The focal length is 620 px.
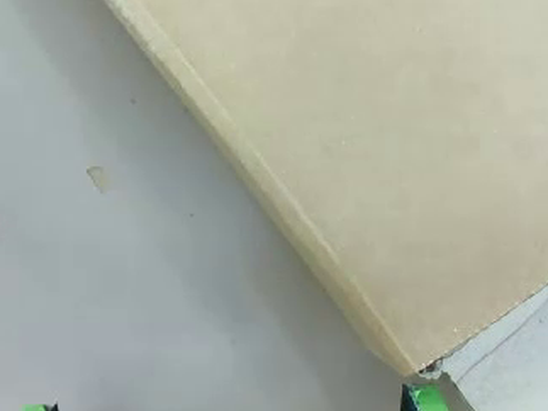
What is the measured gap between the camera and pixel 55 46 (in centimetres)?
25.9

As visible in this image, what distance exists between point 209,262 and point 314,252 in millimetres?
108

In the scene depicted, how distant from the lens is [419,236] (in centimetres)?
13.1

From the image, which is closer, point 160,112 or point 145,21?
point 145,21

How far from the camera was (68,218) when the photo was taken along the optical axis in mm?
246

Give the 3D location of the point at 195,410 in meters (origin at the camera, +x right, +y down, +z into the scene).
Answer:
(-0.029, 0.080, 0.232)

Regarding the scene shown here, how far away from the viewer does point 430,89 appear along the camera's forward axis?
0.438 feet

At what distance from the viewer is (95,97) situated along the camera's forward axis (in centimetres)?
25.4

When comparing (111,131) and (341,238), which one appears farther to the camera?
(111,131)

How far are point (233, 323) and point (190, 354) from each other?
0.068ft

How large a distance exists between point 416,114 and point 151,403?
161 mm

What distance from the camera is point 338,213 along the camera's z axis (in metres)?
0.135

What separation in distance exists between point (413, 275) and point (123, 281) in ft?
0.470

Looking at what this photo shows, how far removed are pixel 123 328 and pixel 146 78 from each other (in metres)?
0.105

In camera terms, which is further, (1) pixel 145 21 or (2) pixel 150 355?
(2) pixel 150 355

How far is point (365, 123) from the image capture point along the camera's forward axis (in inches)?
5.30

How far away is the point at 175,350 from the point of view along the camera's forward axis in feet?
0.773

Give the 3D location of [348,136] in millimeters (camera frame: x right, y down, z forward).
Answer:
(17, -15, 135)

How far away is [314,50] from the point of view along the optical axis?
137mm

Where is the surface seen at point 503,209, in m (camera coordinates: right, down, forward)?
(0.050, 0.001, 0.129)

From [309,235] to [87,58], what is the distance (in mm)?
165
